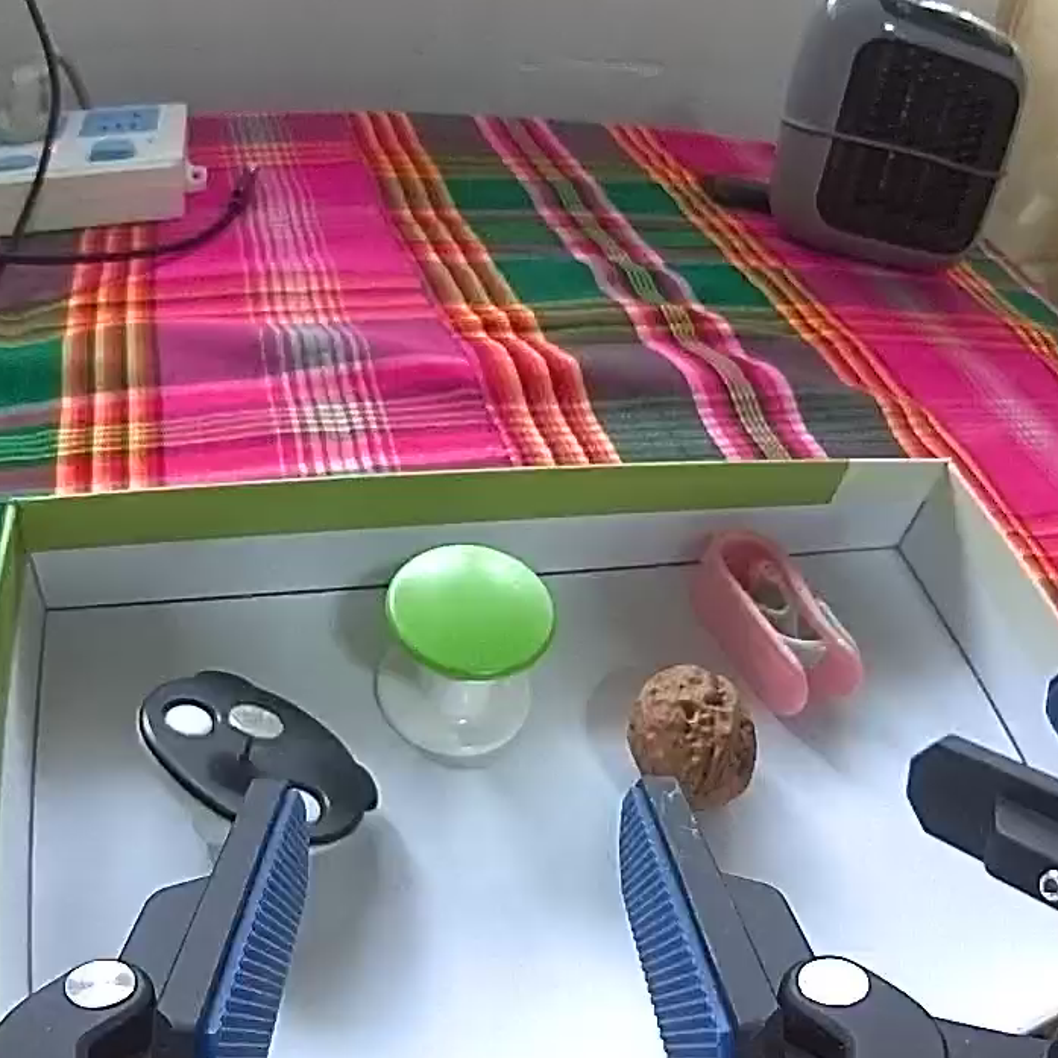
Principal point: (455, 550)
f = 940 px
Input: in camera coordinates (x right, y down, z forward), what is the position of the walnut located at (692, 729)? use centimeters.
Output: (4.6, 3.2, 17.9)
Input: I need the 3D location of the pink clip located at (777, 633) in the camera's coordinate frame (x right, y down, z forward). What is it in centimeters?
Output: (7.3, 1.5, 20.7)
